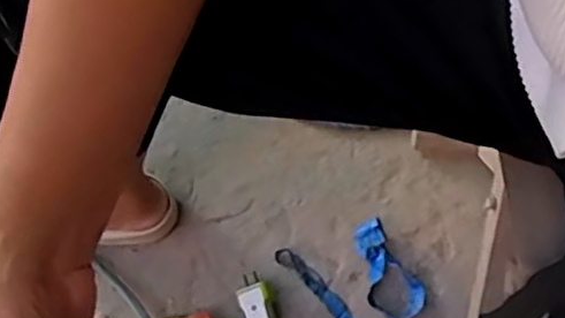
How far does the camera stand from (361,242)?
0.80 meters

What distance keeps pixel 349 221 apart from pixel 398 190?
70mm

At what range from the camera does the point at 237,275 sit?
31.24 inches

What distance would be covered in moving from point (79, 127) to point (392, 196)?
56.7cm

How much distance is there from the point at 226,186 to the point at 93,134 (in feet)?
1.71

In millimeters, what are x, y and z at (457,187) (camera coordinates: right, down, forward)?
(204, 33, 842)

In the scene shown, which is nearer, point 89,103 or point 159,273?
point 89,103

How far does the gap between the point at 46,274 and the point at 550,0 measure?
0.24 meters

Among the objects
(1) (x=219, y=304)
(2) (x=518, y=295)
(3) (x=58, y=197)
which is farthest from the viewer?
(1) (x=219, y=304)

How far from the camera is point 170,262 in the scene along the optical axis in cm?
80.7

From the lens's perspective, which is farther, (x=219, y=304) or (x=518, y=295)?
(x=219, y=304)

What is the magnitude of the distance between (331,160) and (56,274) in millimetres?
571

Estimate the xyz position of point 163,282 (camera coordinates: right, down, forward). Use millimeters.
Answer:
(-133, 139, 797)

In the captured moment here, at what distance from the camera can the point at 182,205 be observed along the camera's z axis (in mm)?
827

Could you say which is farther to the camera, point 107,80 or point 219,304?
point 219,304

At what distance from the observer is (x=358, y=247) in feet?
2.66

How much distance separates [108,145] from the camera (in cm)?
32.5

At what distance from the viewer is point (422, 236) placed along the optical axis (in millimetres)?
821

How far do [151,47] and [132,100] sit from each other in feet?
0.09

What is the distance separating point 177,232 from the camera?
818 mm

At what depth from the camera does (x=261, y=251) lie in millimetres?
811

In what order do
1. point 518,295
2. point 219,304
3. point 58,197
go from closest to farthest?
point 58,197 → point 518,295 → point 219,304

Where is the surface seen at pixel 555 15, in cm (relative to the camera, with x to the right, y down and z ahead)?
(10.8, -5.7, 28.8)
